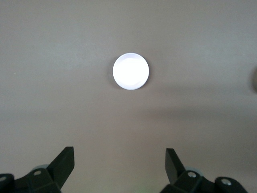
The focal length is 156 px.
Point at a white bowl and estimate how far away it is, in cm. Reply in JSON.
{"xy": [130, 71], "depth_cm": 53.3}
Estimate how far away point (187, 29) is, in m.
0.529
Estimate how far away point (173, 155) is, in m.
0.133
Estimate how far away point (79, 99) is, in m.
0.569
